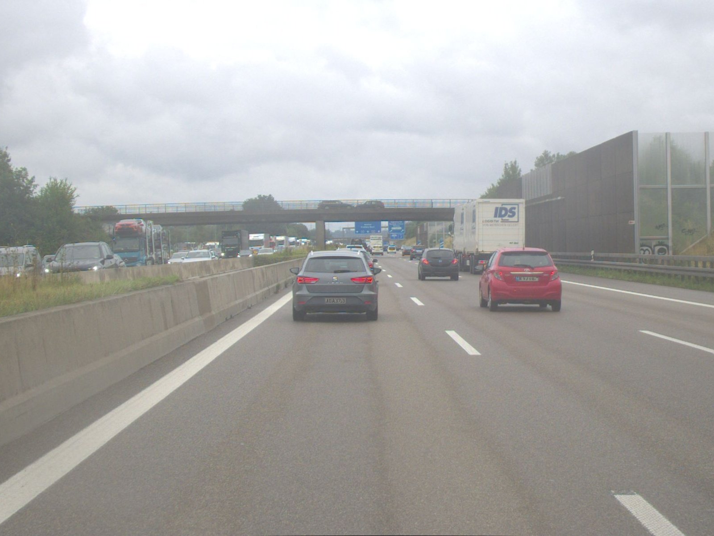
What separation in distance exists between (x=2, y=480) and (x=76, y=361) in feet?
14.8

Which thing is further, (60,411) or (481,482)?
(60,411)

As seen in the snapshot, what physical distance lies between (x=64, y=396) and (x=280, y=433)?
7.40ft

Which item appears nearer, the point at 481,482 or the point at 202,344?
the point at 481,482

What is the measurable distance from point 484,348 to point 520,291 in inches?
455

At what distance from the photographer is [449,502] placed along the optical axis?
9.12m

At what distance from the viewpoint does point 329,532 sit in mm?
8129

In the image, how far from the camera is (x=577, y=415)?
1368 cm

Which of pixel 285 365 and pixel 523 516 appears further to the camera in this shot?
pixel 285 365

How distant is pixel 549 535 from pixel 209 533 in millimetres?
1799

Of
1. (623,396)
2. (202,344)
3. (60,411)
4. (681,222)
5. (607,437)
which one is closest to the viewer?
(607,437)

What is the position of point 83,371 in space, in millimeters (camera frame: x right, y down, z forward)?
(-2629, 987, 14727)

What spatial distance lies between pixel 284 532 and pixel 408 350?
46.0 ft

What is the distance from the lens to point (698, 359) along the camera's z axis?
2040cm

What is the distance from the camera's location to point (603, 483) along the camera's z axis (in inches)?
383

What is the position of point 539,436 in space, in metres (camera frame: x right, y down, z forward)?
(1.47, 1.35, 12.30)

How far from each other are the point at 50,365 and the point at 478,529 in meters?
6.14

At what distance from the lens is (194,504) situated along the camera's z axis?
8976mm

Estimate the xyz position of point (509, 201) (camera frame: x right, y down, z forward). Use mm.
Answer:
(7890, -3414, 78776)

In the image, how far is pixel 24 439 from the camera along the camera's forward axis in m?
11.8

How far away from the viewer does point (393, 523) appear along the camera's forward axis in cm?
848

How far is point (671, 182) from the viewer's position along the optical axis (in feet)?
256

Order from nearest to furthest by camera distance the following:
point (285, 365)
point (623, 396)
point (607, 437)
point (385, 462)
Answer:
point (385, 462) < point (607, 437) < point (623, 396) < point (285, 365)
